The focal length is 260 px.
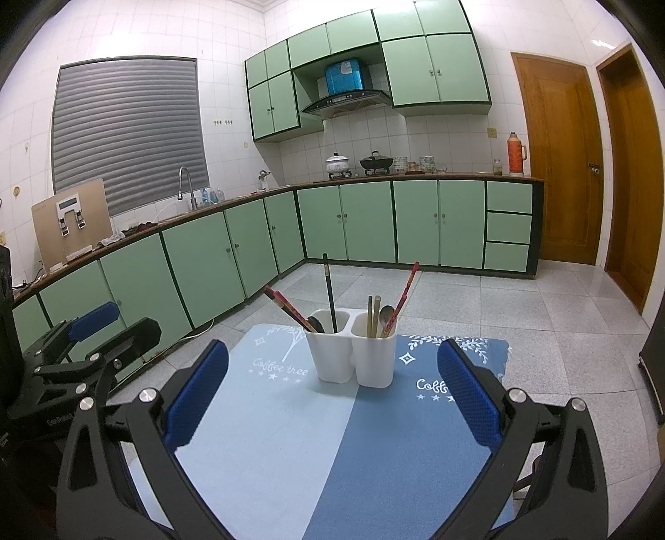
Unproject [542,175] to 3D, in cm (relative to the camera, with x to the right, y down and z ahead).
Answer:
(189.9, -87.5, 160.6)

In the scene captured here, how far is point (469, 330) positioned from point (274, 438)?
125.1 cm

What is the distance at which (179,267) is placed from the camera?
1389 mm

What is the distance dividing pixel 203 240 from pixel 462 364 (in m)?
1.711

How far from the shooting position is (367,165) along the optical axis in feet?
6.903

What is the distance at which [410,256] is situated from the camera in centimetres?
205.2

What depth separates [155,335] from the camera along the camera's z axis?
123mm

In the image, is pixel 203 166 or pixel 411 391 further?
pixel 203 166

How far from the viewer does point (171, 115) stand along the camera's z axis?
1.560m

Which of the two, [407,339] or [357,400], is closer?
[357,400]

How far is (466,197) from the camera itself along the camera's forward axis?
1626 millimetres

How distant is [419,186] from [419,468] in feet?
6.066

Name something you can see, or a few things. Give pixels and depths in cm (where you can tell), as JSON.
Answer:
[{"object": "dark spoon", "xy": [316, 324], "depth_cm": 42.2}, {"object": "blue two-tone mat", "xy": [291, 436], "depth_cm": 34.0}, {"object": "metal spoon", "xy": [387, 316]}, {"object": "white two-cup utensil holder", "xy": [353, 353], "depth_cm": 40.5}]

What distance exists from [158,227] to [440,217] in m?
1.941

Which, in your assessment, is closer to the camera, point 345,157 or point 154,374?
point 154,374

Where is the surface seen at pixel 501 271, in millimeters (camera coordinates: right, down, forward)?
(1317, 2, 1698)

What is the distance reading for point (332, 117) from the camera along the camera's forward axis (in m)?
2.364

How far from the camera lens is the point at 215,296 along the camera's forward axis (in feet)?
5.362
